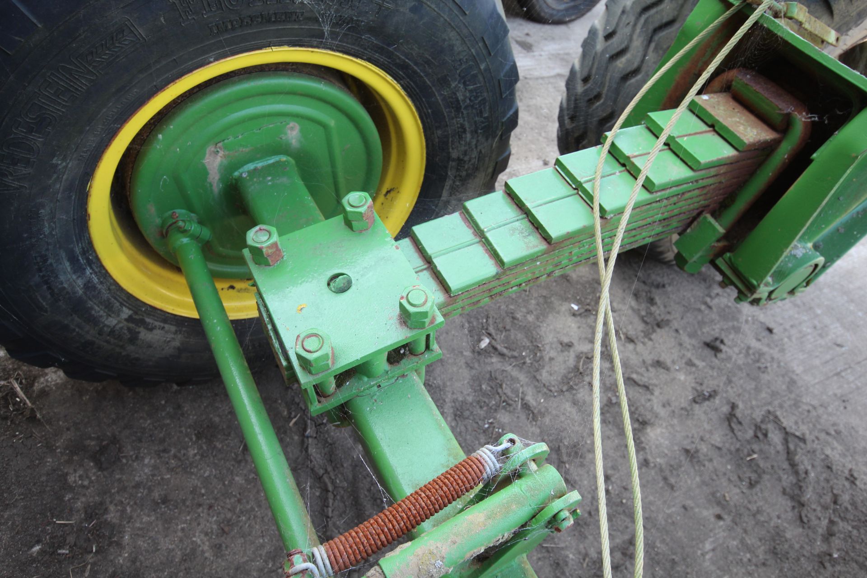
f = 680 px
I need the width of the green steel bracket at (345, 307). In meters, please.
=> about 0.219 m
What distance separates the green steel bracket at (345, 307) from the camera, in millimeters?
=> about 840 mm
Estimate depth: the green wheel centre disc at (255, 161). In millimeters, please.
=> about 1111 mm
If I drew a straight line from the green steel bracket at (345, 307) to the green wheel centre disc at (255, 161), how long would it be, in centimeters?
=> about 40.1 cm
